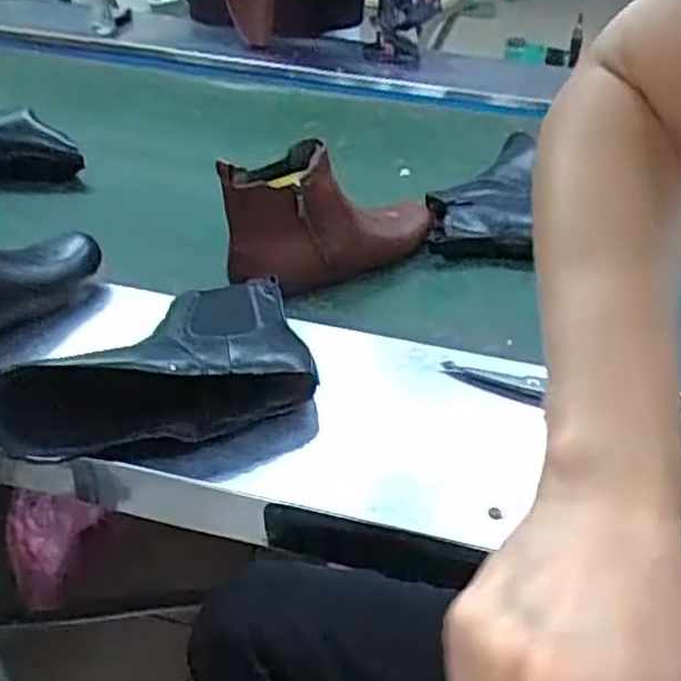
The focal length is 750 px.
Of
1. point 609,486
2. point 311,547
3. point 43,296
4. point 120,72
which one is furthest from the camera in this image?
point 120,72

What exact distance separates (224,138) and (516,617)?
1171mm

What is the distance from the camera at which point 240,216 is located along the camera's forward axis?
2.513ft

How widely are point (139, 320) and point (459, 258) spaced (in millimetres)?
374

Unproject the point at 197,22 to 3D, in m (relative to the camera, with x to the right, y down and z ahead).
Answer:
(-0.288, -0.642, 1.637)

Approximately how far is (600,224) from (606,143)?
0.120 feet

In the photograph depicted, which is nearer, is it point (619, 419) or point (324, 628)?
point (619, 419)

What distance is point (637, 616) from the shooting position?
19.6 cm

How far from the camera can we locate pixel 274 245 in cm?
79.2

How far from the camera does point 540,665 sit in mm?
189

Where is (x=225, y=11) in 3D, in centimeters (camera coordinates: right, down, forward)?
(-21.7, -62.5, 153.8)

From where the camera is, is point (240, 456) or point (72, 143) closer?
point (240, 456)

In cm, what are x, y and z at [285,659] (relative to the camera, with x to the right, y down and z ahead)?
(-3.6, 20.7, 46.9)

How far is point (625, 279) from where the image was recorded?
282mm

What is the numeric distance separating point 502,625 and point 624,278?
0.144 metres

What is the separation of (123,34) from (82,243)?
2.956ft

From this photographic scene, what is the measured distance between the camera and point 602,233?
0.297 m

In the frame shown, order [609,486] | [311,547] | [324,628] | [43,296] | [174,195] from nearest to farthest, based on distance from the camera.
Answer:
1. [609,486]
2. [324,628]
3. [311,547]
4. [43,296]
5. [174,195]

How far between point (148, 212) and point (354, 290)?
0.330m

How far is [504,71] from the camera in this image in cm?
141.9

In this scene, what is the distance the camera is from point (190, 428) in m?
0.595

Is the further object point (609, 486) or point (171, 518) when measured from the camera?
point (171, 518)

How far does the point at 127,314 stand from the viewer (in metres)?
0.769
